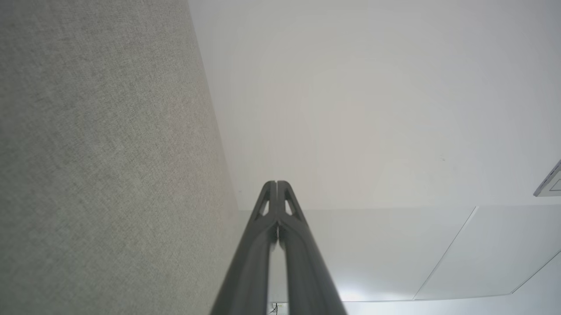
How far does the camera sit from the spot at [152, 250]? The depth is 7.7 inches.
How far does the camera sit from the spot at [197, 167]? The depth is 11.7 inches.
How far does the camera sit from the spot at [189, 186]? The depth is 10.5 inches.
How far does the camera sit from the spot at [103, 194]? The depth is 5.8 inches.
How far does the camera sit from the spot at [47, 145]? The depth is 4.5 inches.
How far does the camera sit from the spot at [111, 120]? The depth is 6.1 inches.
